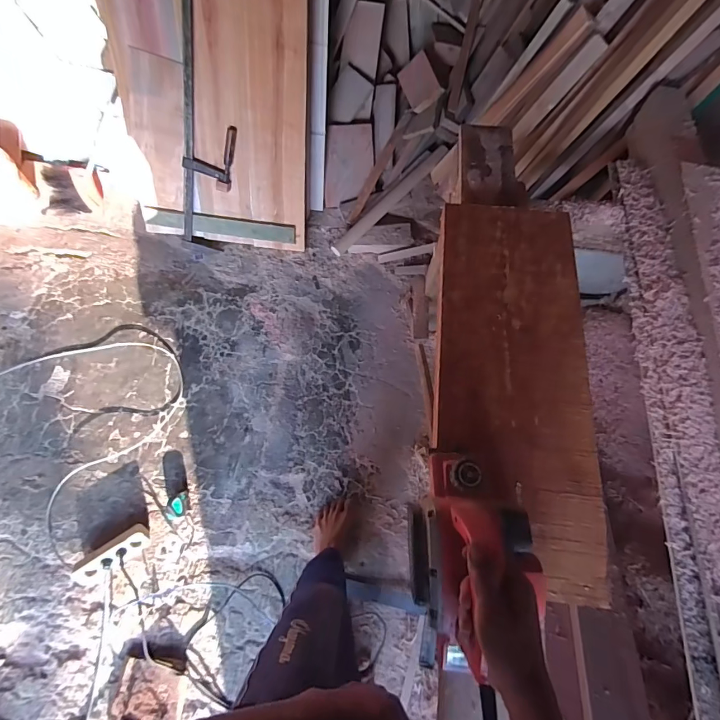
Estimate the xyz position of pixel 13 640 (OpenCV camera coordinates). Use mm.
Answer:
(-966, 784, 1123)

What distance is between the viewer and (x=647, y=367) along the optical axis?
792mm

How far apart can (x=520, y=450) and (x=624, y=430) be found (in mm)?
775

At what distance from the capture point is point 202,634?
3.691ft

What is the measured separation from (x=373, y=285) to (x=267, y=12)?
87.3 centimetres

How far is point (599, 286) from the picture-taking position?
1362 mm

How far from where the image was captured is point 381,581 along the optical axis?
117.4cm

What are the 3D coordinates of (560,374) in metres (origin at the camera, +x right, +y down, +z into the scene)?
(0.322, 0.024, 0.646)

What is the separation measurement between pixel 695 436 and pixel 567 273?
367mm

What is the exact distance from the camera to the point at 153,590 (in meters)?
1.152

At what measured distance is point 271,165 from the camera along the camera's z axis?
4.587 feet

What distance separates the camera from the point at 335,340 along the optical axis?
1.445 meters

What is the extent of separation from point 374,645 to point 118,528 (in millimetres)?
816

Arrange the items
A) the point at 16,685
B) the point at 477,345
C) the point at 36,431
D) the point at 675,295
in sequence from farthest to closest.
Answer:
the point at 36,431 > the point at 16,685 > the point at 675,295 > the point at 477,345

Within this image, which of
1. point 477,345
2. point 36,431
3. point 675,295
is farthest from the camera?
point 36,431

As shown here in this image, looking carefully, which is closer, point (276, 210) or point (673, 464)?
point (673, 464)

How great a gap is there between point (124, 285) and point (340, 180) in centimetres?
91.2

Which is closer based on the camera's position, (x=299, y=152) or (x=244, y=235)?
(x=299, y=152)

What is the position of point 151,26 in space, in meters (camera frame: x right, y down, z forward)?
(-0.631, -1.010, 1.220)

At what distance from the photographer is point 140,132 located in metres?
1.367

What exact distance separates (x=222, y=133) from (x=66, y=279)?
796 millimetres

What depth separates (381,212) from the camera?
1.559 m
